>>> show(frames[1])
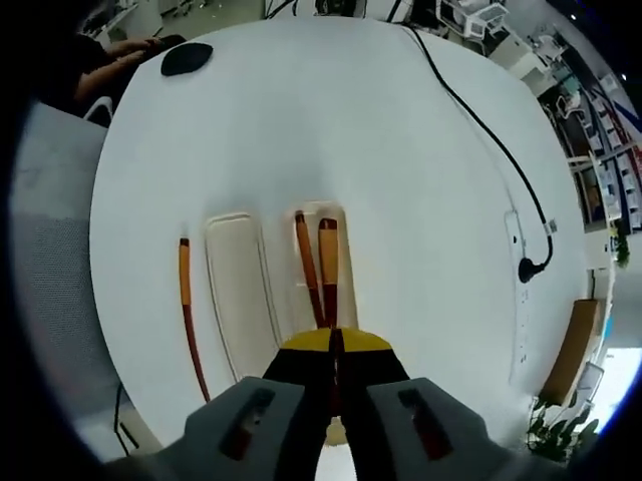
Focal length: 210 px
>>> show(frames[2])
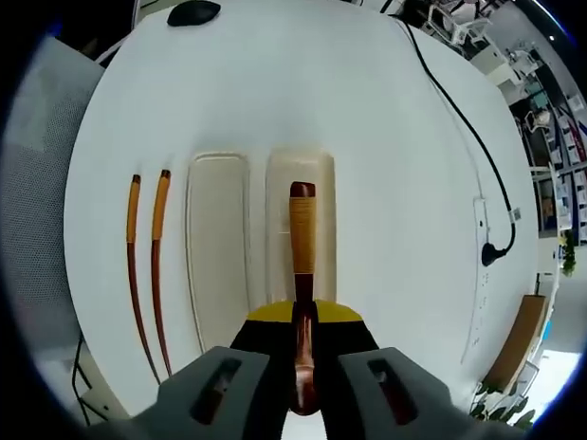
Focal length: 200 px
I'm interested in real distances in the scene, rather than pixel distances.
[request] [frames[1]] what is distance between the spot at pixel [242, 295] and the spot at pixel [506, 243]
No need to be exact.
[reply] roughly 327mm
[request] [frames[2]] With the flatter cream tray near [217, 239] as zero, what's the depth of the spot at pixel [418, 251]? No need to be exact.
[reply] roughly 29mm
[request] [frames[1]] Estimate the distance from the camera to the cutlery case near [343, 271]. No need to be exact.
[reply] roughly 184mm
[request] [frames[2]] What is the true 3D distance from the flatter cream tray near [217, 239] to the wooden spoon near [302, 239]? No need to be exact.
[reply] roughly 76mm
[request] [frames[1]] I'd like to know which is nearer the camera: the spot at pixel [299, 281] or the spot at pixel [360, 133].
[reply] the spot at pixel [299, 281]
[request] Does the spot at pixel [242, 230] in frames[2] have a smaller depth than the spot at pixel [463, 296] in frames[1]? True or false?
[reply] true
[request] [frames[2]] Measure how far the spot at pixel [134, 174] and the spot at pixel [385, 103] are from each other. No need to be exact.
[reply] roughly 285mm
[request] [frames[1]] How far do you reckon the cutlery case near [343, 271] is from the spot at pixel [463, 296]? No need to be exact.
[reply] roughly 145mm
